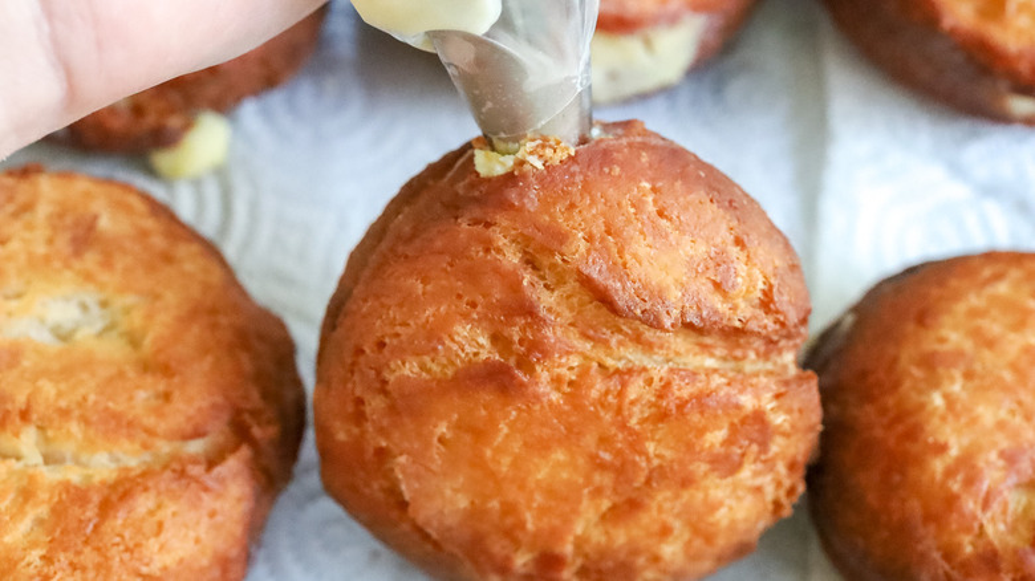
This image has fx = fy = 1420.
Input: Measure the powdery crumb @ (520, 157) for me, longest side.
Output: 0.6 in
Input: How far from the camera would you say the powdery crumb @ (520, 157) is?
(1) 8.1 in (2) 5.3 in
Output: 1
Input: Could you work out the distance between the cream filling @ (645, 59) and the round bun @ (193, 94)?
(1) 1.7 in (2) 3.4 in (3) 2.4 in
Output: 2
